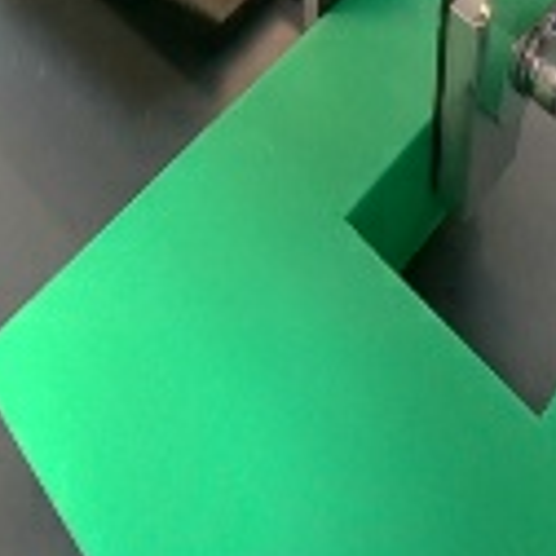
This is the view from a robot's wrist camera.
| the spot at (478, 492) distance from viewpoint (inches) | 3.9 |
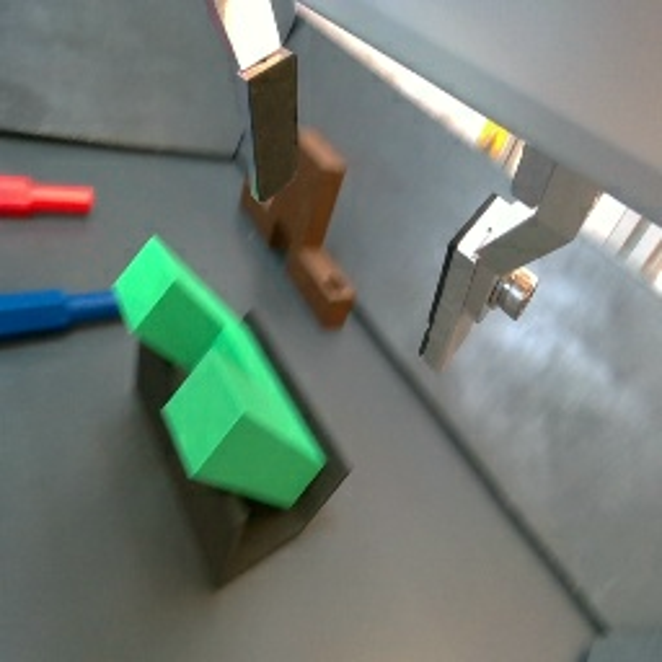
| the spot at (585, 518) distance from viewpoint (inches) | 12.3 |
